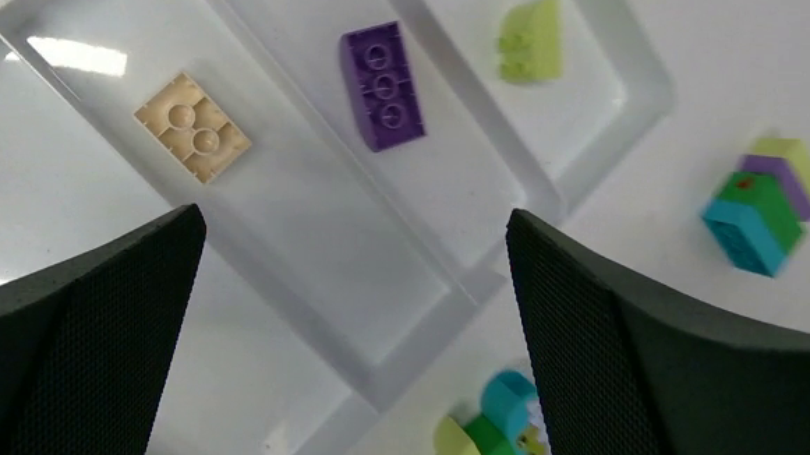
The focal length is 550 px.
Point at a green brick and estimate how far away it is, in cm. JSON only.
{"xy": [756, 190], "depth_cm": 40.2}
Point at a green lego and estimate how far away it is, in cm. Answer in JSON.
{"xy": [530, 48], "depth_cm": 31.4}
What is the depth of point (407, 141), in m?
0.321
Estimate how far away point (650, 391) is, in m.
0.075
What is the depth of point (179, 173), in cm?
27.7
